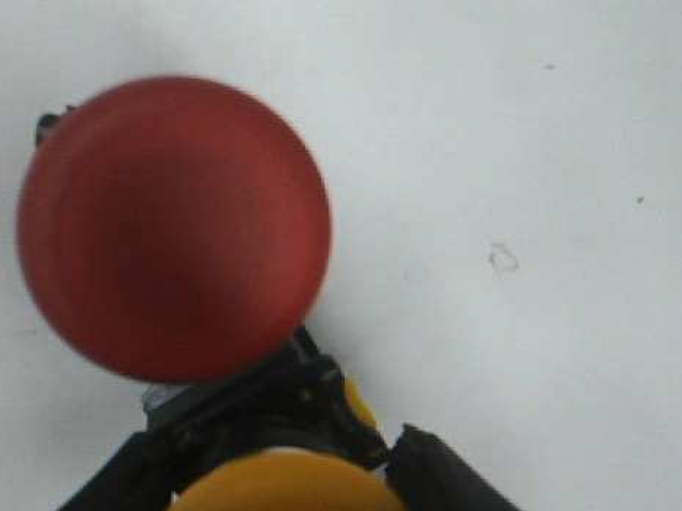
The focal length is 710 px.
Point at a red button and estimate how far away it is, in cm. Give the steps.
Position in the image: (175, 212)
Edge pixels: (18, 229), (329, 229)
Apparent size = 329 - 18 = 311 px
True size ≈ 3.7 cm
Distance from the camera = focal length * true size / apparent size = 710 * 3.7 / 311 = 8.4 cm
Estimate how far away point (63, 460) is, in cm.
16.7
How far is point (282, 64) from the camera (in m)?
0.157
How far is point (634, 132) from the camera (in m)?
0.183
